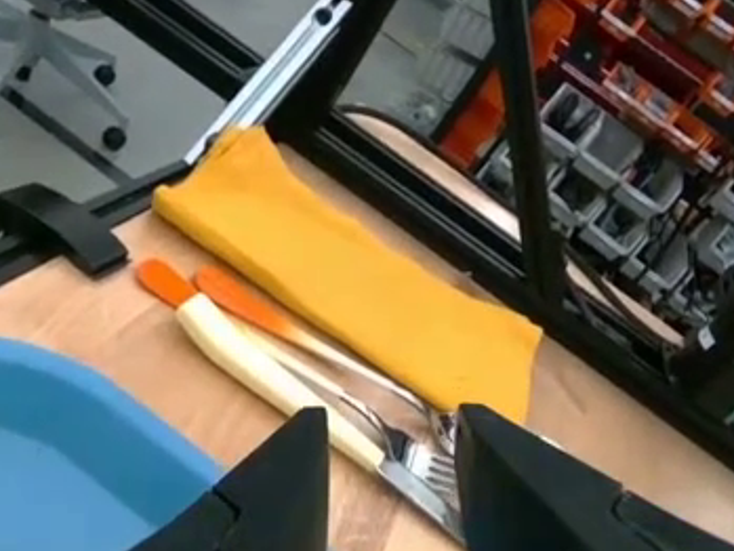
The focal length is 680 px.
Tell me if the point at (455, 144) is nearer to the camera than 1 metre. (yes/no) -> No.
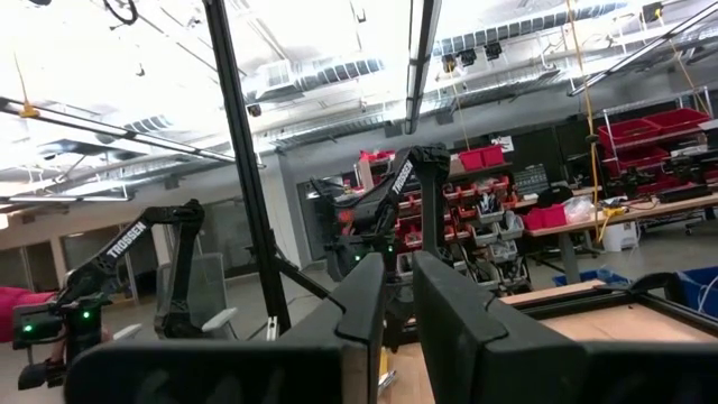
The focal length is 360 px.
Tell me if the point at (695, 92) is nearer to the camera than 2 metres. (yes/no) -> No.
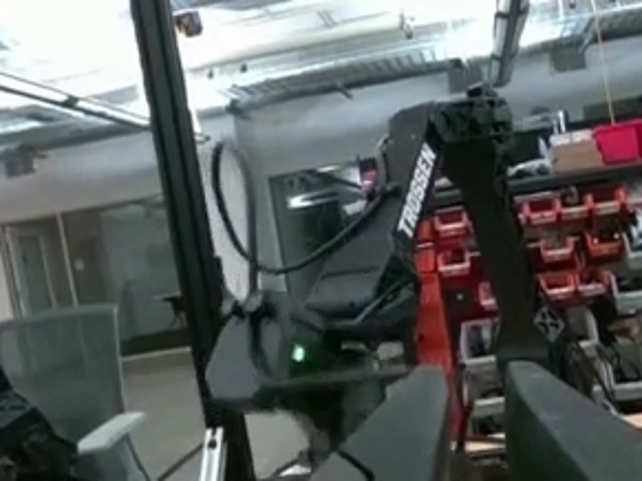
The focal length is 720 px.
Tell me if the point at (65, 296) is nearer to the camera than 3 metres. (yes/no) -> No.
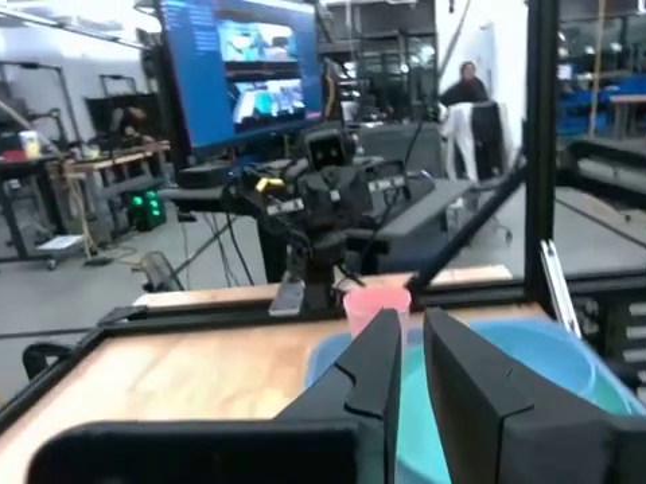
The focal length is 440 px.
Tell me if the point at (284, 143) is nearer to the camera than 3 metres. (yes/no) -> Yes.
